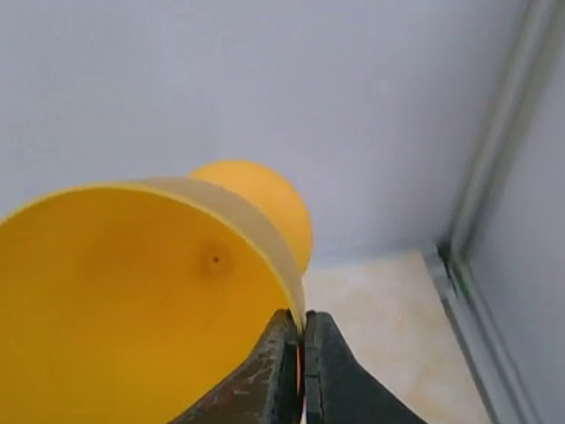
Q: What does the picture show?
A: A blurry close-up of a yellow-orange rounded, hollow object at a dark gripper, with another orange rounded shape behind it, in front of pale walls and a beige surface.
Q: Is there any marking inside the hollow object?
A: Yes, there is a small dark spot on its inner surface.
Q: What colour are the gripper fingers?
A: Black or dark grey
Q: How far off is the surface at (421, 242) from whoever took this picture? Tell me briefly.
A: That's 666 millimeters.
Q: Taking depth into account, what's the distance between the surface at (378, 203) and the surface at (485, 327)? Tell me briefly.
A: About 170 millimeters, straight-line.
